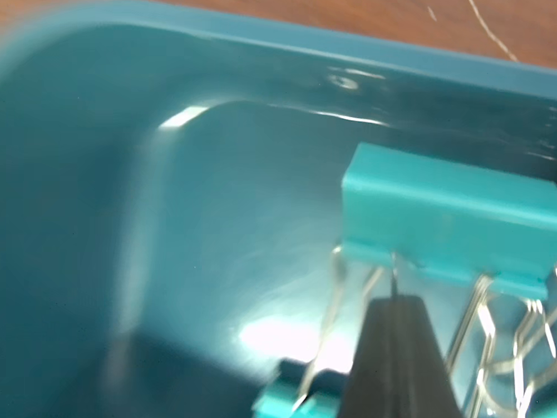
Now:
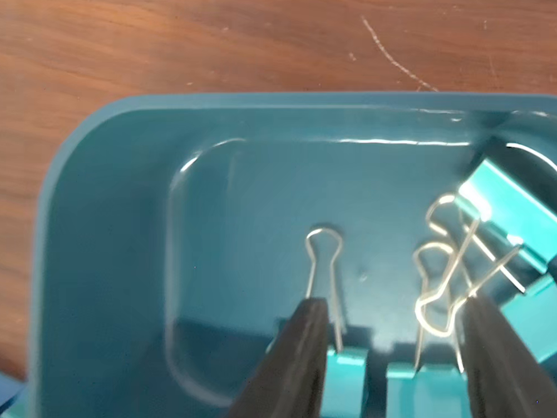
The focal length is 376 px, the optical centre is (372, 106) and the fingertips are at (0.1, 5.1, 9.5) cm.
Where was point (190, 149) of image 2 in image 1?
[181, 99]
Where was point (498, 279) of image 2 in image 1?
out of view
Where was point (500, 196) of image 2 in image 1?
out of view
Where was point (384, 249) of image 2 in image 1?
[437, 285]
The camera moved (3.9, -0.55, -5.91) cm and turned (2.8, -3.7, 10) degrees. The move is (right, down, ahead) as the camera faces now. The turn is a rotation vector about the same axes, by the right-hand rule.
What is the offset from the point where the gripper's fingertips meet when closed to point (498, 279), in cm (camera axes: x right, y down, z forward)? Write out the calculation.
In image 1: out of view, so can't triangulate
Depth ≈ 18.3 cm
Right of the camera ≈ 6.1 cm
Down from the camera ≈ 7.9 cm
Offset = (right, down, depth) - fingertips = (6.1, 7.9, 18.3) - (0.1, 5.1, 9.5) = (6.0, 2.8, 8.8) cm
If I closed now, would that point be between the fingertips? no
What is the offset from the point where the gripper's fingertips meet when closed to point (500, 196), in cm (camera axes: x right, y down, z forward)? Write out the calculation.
In image 1: out of view, so can't triangulate
Depth ≈ 17.3 cm
Right of the camera ≈ 5.9 cm
Down from the camera ≈ 3.9 cm
Offset = (right, down, depth) - fingertips = (5.9, 3.9, 17.3) - (0.1, 5.1, 9.5) = (5.8, -1.2, 7.8) cm
If I closed now, would that point be between the fingertips? no
